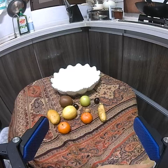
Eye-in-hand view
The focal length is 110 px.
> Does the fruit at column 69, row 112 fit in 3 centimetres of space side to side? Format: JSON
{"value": false}
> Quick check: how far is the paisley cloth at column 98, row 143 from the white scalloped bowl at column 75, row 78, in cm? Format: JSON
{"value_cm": 44}
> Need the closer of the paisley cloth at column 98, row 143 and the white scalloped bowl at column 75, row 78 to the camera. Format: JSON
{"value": "paisley cloth"}
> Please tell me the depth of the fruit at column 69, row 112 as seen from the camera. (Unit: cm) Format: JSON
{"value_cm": 42}
